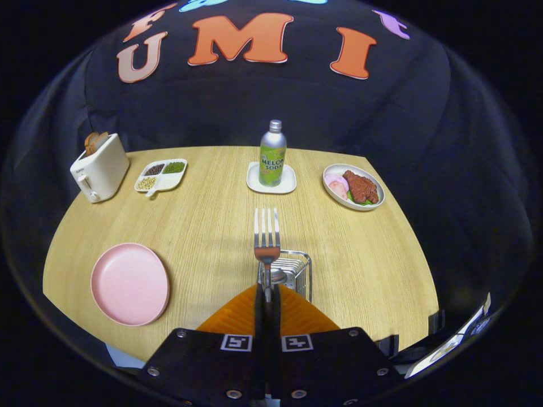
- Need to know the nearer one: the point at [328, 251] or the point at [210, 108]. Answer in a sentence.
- The point at [328, 251] is the nearer one.
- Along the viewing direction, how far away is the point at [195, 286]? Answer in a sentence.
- It's about 11.4 inches away.
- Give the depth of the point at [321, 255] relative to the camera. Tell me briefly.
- Roughly 13.8 inches from the viewpoint.
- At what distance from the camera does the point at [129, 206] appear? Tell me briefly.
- Looks like 16.4 inches.
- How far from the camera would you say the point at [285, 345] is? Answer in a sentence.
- The depth is 2.2 inches.
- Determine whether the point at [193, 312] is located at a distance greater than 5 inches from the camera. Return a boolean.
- True
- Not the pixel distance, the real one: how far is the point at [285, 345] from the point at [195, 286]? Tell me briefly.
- About 11.6 inches, straight-line.
